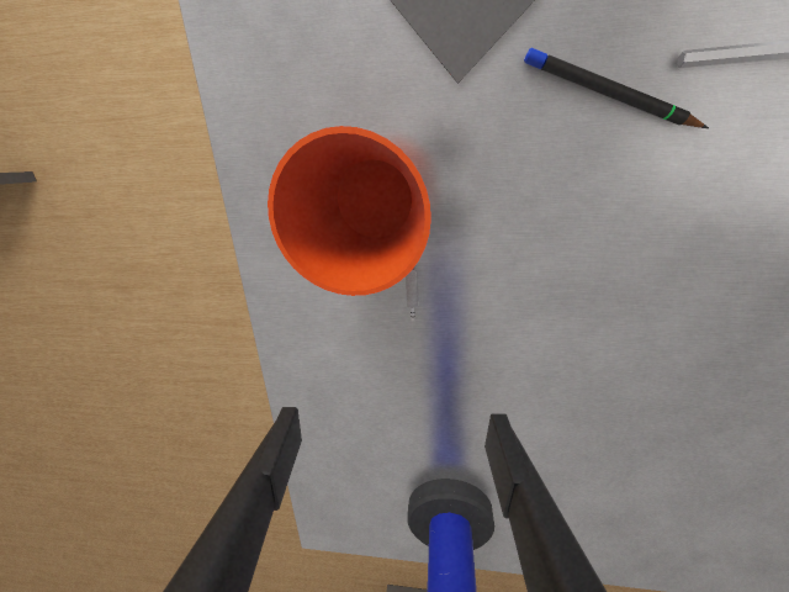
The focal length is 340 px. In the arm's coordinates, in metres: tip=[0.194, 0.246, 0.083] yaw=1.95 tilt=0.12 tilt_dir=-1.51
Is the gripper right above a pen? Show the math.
Pen: pixel (610, 89)
Spot straight below the gripper: (421, 269)
Offset right in the picture ≈ 0.106 m
Offset up in the picture ≈ 0.123 m
Picture right, in the arm's axes = (cos(yaw), sin(yaw)) = (cos(1.95), sin(1.95)) = (-0.370, 0.929)
Picture up, in the arm's axes = (-sin(yaw), cos(yaw)) = (-0.929, -0.370)
Move = offset right · picture right + offset up · picture up = 0.106 · (-0.370, 0.929) + 0.123 · (-0.929, -0.370) = (-0.153, 0.053) m
New position = tip + move = (0.194, 0.246) + (-0.153, 0.053) = (0.041, 0.299) m
Length of the move = √((-0.153)² + 0.053²) = 0.162 m
Lined up (within 0.02 m)? 0.162 ≥ 0.02, so no
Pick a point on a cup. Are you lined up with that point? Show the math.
Cup: pixel (349, 211)
Spot straight below the gripper: (421, 269)
Offset right in the picture ≈ -0.056 m
Offset up in the picture ≈ 0.044 m
Picture right, in the arm's axes = (cos(yaw), sin(yaw)) = (cos(1.95), sin(1.95)) = (-0.370, 0.929)
Picture up, in the arm's axes = (-sin(yaw), cos(yaw)) = (-0.929, -0.370)
Move = offset right · picture right + offset up · picture up = -0.056 · (-0.370, 0.929) + 0.044 · (-0.929, -0.370) = (-0.020, -0.068) m
New position = tip + move = (0.194, 0.246) + (-0.020, -0.068) = (0.174, 0.178) m
Length of the move = √((-0.020)² + (-0.068)²) = 0.071 m
Lined up (within 0.02 m)? 0.071 ≥ 0.02, so no
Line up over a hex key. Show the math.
Hex key: pixel (734, 54)
Spot straight below the gripper: (421, 269)
Offset right in the picture ≈ 0.166 m
Offset up in the picture ≈ 0.138 m
Picture right, in the arm's axes = (cos(yaw), sin(yaw)) = (cos(1.95), sin(1.95)) = (-0.370, 0.929)
Picture up, in the arm's axes = (-sin(yaw), cos(yaw)) = (-0.929, -0.370)
Move = offset right · picture right + offset up · picture up = 0.166 · (-0.370, 0.929) + 0.138 · (-0.929, -0.370) = (-0.190, 0.103) m
New position = tip + move = (0.194, 0.246) + (-0.190, 0.103) = (0.004, 0.349) m
Length of the move = √((-0.190)² + 0.103²) = 0.216 m
Lined up already (within 0.02 m)? 0.216 ≥ 0.02, so no
